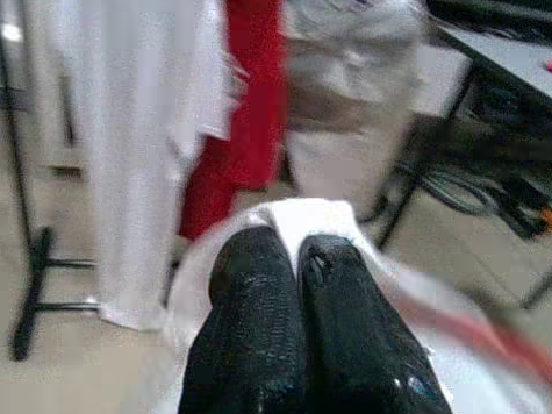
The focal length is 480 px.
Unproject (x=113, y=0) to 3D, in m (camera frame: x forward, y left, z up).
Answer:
(0.714, 0.250, 0.317)

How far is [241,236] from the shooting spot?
0.293ft

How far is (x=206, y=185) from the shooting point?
0.830 meters

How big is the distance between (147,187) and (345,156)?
1.215 feet

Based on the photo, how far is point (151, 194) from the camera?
0.826m

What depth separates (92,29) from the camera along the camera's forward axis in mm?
765

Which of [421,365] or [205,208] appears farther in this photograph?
[205,208]

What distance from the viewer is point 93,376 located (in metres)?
0.897

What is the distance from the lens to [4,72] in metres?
0.728

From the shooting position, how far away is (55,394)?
2.795ft

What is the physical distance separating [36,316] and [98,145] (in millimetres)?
412

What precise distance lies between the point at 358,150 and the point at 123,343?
621 mm

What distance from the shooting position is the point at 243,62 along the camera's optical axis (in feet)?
2.336

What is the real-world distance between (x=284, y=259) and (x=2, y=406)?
96.0cm

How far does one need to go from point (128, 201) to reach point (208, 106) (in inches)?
10.73

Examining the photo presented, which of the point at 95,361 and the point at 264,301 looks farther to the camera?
the point at 95,361

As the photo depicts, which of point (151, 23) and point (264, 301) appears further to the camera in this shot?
point (151, 23)

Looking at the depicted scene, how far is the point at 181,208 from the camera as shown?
891mm

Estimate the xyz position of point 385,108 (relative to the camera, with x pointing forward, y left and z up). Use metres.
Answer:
(0.825, -0.188, 0.169)

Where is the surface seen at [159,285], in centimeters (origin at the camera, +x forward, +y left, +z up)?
(95.3, 23.9, -16.1)

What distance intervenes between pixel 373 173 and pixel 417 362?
852mm
